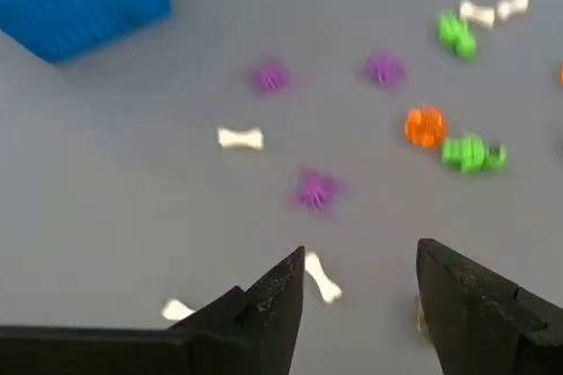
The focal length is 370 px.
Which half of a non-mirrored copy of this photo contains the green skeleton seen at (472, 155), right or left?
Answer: Right.
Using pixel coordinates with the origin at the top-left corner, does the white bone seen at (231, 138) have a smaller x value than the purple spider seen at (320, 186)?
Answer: Yes.
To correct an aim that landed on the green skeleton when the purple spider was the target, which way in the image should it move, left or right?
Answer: Left.
